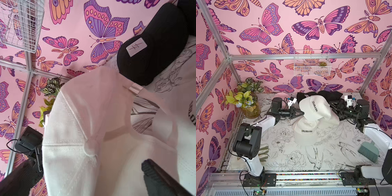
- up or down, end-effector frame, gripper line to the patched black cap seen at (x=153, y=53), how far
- 5.6 cm up
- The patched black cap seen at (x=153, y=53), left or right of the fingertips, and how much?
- 17.5 cm right
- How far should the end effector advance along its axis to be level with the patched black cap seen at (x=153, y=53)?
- 27.0 cm
